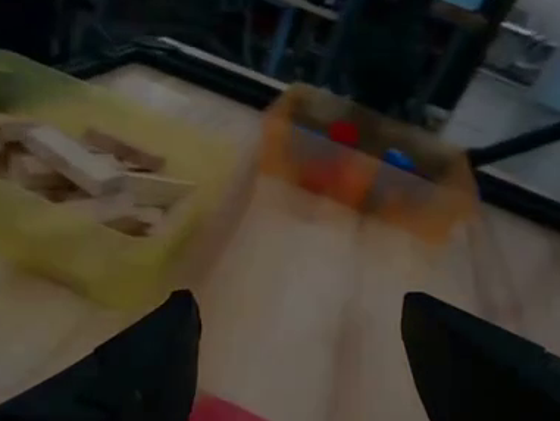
### If I'm looking through this camera, how far away is the spot at x=322, y=418, in millimetres? Use a full sentence.
The camera sees the spot at x=322, y=418 at a depth of 299 millimeters.

### I want to know how far the spot at x=325, y=261 is from the camera. Give it in millimetres. Use a full sentence.
The distance from the camera to the spot at x=325, y=261 is 454 millimeters.

### depth of the spot at x=513, y=58
Give it in millimetres. Use a full sentence.
In camera coordinates, the spot at x=513, y=58 has a depth of 4551 millimeters.

### What distance is there between the spot at x=210, y=328 and the spot at x=325, y=261, in millimetres? Use a full sentence.
The vector from the spot at x=210, y=328 to the spot at x=325, y=261 has a length of 156 millimeters.

### The spot at x=354, y=83 and the spot at x=450, y=334: distance, in millimetres? Use a full sentence.
The vector from the spot at x=354, y=83 to the spot at x=450, y=334 has a length of 662 millimeters.

### Estimate depth: the spot at x=431, y=168. Give it in millimetres. Use a full sentence.
The depth of the spot at x=431, y=168 is 693 millimeters.

